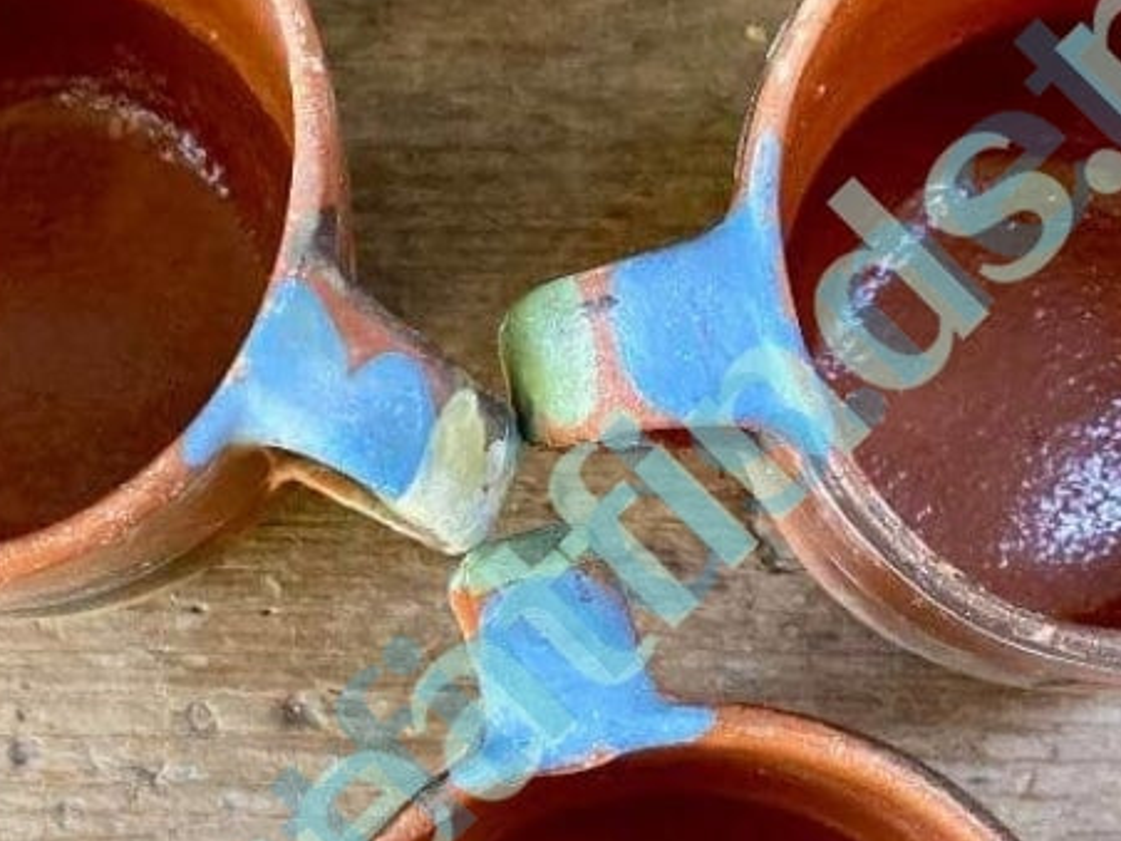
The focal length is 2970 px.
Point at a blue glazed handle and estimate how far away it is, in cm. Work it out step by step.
Pixel: (363, 413)
Opposite edges: (246, 341), (502, 497)
Size in the image = √((502 − 246)² + (497 − 341)²) = 300 px
True size ≈ 2.7 cm
Distance from the camera = focal length × true size ÷ size in the image = 2970 × 2.7 ÷ 300 = 26.7 cm
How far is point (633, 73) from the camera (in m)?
0.317
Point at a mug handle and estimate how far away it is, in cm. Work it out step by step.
Pixel: (675, 348)
Opposite edges: (502, 348), (807, 351)
Size in the image = √((807 − 502)² + (351 − 348)²) = 305 px
True size ≈ 2.8 cm
Distance from the camera = focal length × true size ÷ size in the image = 2970 × 2.8 ÷ 305 = 27.3 cm
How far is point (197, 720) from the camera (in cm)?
31.8
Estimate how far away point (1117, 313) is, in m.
0.330
